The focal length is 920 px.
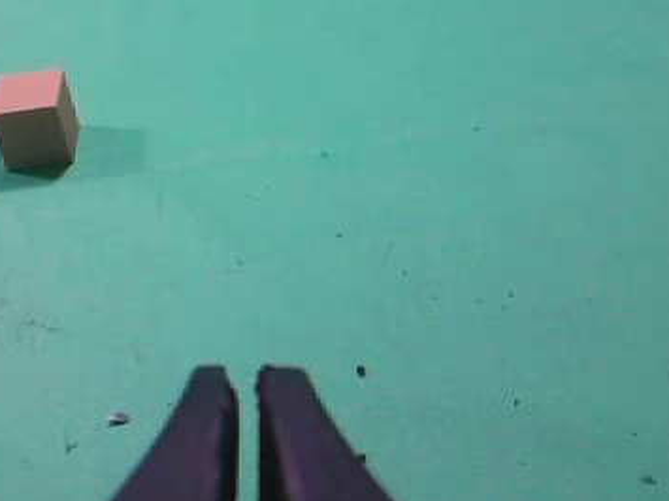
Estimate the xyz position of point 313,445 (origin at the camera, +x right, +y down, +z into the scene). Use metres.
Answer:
(-0.002, 0.020, 0.096)

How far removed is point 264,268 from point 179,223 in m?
0.04

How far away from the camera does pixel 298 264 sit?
334 millimetres

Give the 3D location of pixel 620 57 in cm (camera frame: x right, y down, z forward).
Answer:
(12.4, -8.5, 41.3)

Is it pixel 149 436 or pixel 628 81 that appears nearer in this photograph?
pixel 149 436

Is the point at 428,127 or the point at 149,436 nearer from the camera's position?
the point at 149,436

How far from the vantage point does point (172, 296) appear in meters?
0.33

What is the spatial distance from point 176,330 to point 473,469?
108 millimetres

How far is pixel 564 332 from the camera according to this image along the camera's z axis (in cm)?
30.3

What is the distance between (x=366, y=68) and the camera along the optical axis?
1.393 ft

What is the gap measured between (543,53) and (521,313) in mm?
159

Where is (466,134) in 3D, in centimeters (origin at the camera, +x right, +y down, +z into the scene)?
(5.4, -4.7, 38.1)

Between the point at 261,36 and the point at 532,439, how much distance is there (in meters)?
0.26

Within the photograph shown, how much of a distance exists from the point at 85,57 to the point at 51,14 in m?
0.06

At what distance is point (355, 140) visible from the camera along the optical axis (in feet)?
1.26

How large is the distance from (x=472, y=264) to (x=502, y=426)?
0.219ft

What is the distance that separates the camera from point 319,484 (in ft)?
0.29

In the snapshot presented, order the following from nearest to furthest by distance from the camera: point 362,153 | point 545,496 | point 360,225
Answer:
point 545,496, point 360,225, point 362,153

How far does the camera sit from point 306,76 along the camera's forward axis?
425 millimetres

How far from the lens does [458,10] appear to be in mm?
455

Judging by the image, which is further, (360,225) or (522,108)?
(522,108)

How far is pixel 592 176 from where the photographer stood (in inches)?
14.03

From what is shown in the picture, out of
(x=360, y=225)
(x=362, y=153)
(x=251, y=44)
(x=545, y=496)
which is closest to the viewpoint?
(x=545, y=496)
